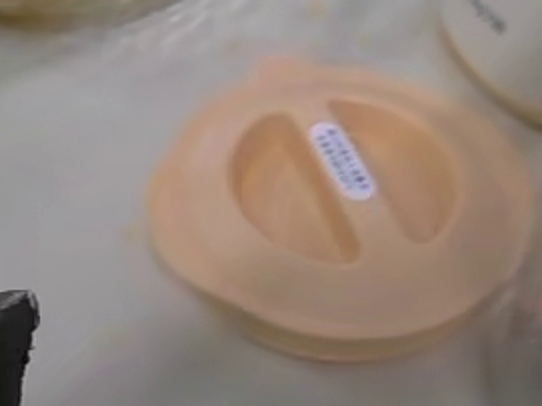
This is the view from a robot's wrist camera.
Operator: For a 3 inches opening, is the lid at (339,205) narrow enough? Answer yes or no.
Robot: no
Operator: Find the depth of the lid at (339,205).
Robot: ~10.7 inches
